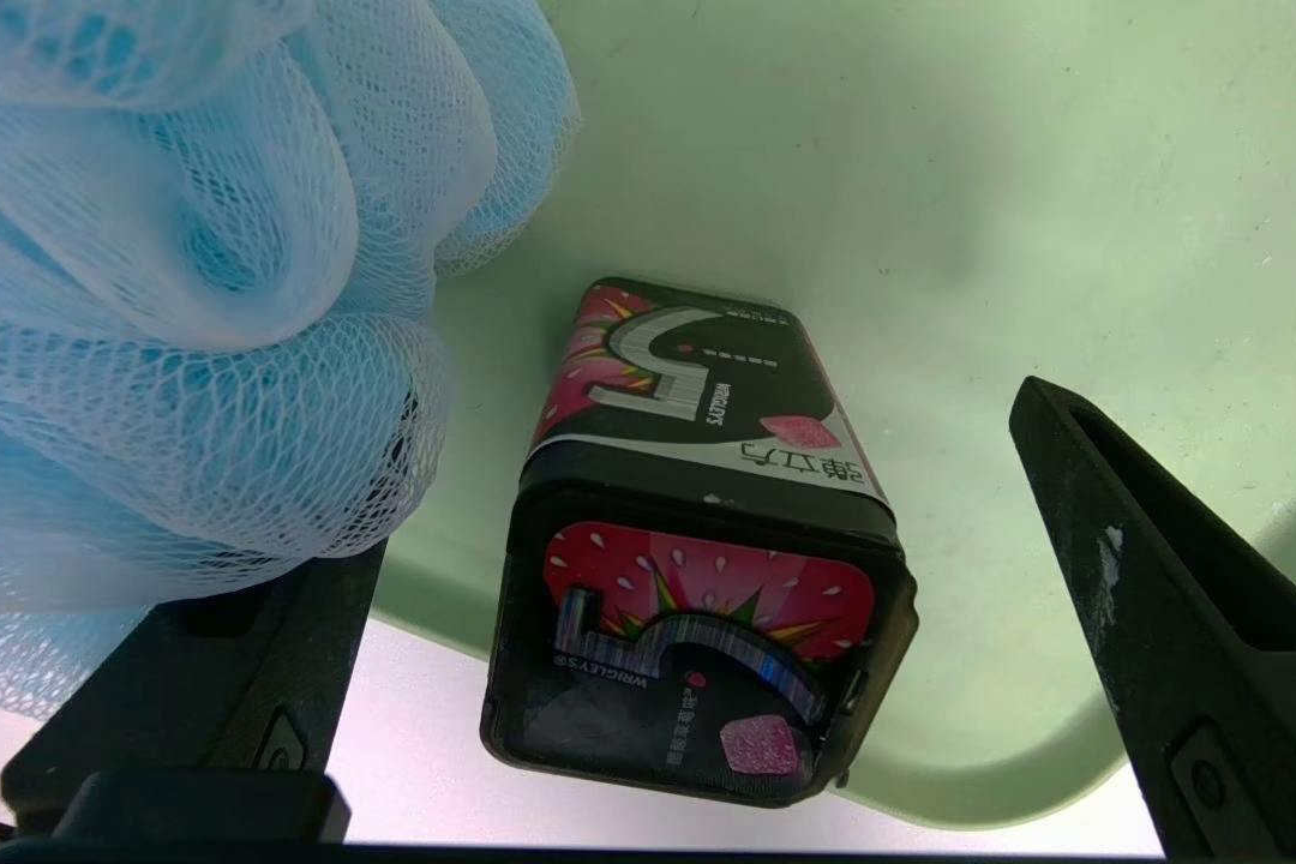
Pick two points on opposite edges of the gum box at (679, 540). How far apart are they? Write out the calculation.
Physical span ≈ 4.2 cm
Edges: (511, 512), (914, 580)
Apparent span = √((914 − 511)² + (580 − 512)²) = 409 px
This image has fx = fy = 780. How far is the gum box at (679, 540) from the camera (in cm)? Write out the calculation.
Distance = focal length × physical span ÷ apparent span = 780 × 4.2 ÷ 409 = 8.0 cm
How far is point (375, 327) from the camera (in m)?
0.078
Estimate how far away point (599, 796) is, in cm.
21.5
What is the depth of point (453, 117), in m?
0.079
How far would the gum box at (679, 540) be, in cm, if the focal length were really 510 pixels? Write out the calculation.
Distance = focal length × physical span ÷ apparent span = 510 × 4.2 ÷ 409 = 5.2 cm
